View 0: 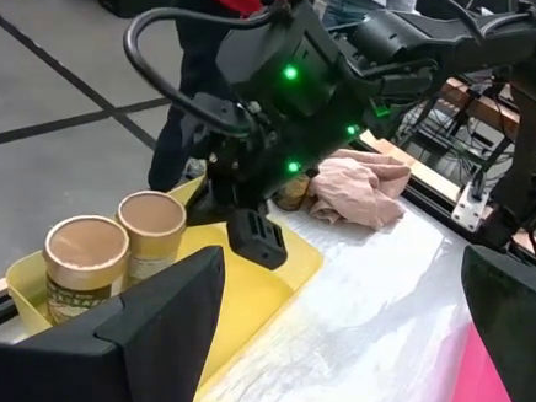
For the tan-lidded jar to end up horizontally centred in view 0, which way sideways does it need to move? right
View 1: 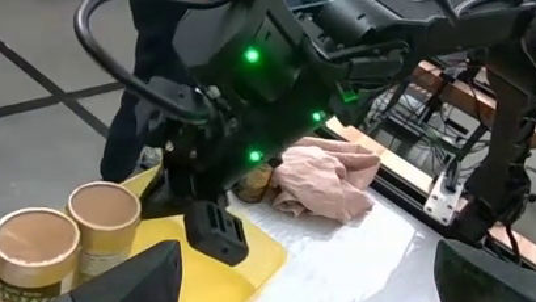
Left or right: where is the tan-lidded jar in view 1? left
